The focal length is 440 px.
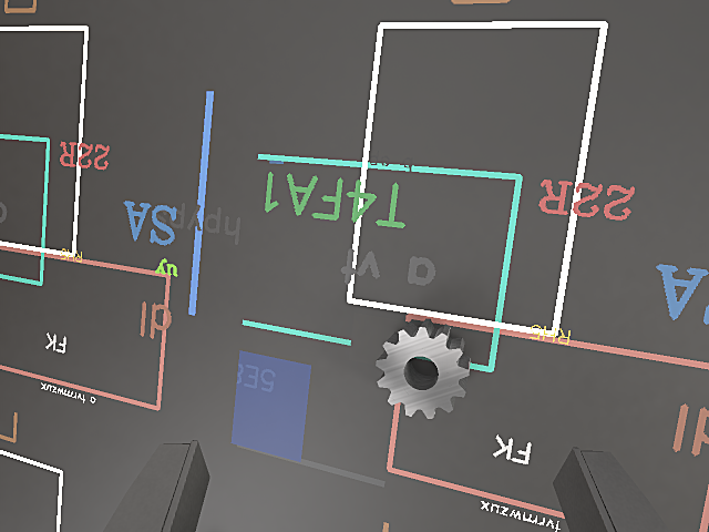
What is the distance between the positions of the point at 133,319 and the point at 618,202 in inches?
9.23

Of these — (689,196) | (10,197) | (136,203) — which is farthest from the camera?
(10,197)

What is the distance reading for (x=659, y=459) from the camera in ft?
0.562

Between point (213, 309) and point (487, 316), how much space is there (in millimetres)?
132

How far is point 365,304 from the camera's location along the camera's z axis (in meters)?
0.200

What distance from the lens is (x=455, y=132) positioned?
18.5 centimetres

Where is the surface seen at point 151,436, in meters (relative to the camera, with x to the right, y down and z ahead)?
(-0.109, 0.091, 0.237)

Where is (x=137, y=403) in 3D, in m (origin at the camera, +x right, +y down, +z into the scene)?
(-0.116, 0.074, 0.238)

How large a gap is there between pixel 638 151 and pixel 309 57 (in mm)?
141

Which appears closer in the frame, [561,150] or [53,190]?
[561,150]

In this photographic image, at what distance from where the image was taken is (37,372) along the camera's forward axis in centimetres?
25.7

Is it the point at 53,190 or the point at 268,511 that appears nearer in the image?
the point at 268,511

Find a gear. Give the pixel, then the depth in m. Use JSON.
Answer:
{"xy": [417, 382], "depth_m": 0.183}

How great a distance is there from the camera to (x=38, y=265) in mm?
252

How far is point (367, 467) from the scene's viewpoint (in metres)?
0.204

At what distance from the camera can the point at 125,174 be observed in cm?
23.2

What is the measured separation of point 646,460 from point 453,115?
6.16 inches

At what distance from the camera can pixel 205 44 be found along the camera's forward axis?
215 millimetres
